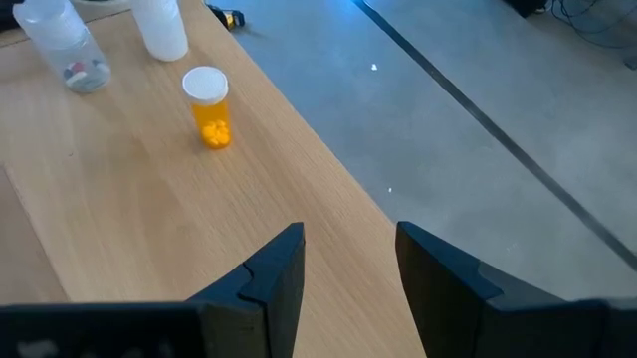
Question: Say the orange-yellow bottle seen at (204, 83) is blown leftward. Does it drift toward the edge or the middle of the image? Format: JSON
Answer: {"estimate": "the edge"}

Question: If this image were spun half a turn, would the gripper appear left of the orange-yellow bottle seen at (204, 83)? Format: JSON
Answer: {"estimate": "yes"}

